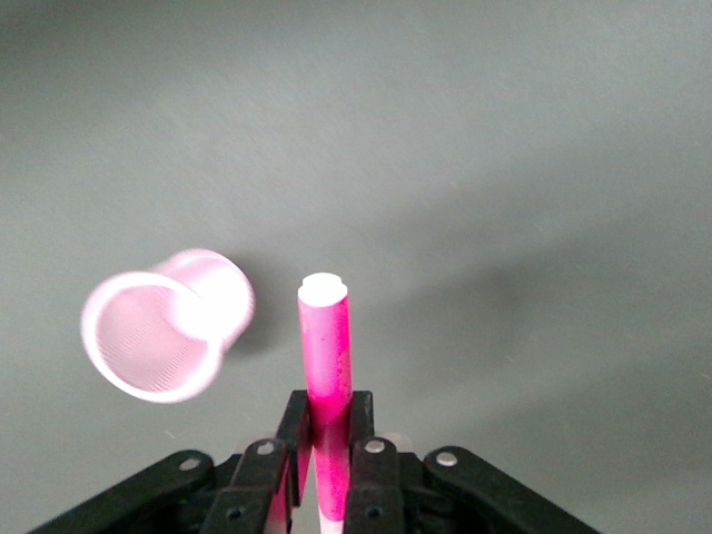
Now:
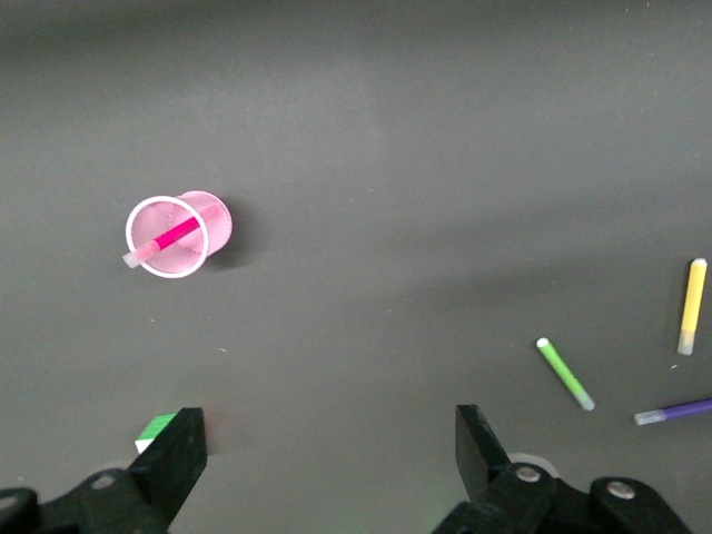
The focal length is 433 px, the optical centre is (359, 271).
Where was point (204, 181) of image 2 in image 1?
[199, 237]
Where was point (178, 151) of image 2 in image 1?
[154, 201]
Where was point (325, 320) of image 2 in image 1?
[413, 402]
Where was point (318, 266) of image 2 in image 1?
[389, 326]
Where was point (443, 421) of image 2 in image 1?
[613, 514]
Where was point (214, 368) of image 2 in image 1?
hidden
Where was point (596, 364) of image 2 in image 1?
out of view
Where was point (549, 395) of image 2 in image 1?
out of view
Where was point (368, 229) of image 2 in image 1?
[454, 257]
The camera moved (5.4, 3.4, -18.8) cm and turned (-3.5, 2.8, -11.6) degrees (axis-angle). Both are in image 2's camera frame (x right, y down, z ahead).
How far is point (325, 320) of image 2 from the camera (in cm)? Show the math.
In image 1: (413, 402)
Lens distortion: small
With the camera's turn undone = (413, 402) rotated by (3.5, -2.8, 11.6) degrees = (367, 379)
Parallax in y = 379 − 320 = 59 px
Pixels from centre = 379 − 271 = 108 px
Depth = (focal length × move down − pixels from centre × move ahead) ÷ parallax = (433 × 3.4 − 108 × (-18.8)) ÷ 59 = (1472.2 − (-2030.4)) ÷ 59 = 3502.6 ÷ 59 = 59.4 cm
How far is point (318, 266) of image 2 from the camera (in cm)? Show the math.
In image 1: (389, 326)
Lens distortion: small
With the camera's turn undone = (389, 326) rotated by (3.5, -2.8, 11.6) degrees = (359, 302)
Parallax in x = 359 − 318 = 41 px
Pixels from centre = 359 − 359 = 0 px
Depth = (focal length × move right − pixels from centre × move ahead) ÷ parallax = (433 × 5.4 − 0 × (-18.8)) ÷ 41 = (2338.2 − 0) ÷ 41 = 2338.2 ÷ 41 = 57.0 cm
